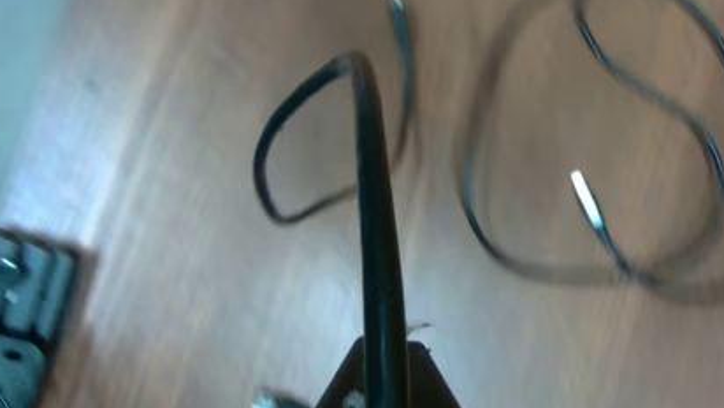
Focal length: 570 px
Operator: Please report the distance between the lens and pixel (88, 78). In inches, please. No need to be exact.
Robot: 15 in.
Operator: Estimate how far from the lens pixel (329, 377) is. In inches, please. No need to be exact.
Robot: 15 in.
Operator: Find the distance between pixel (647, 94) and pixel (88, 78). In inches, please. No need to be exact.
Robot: 15 in.
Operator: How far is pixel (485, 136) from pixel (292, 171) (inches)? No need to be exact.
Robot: 5 in.
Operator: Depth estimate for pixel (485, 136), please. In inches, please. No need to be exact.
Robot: 15 in.
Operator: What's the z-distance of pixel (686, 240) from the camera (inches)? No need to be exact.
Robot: 15 in.
